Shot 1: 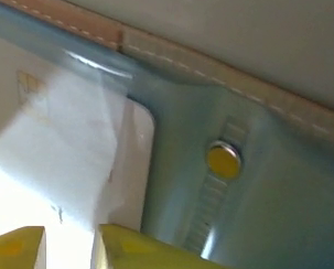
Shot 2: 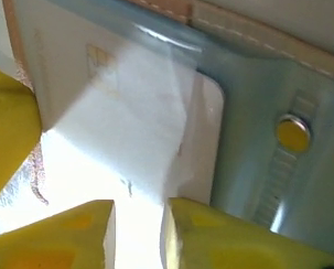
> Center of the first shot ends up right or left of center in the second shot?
Right.
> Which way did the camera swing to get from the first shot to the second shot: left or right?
Left.
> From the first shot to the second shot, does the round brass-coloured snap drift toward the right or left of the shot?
Right.
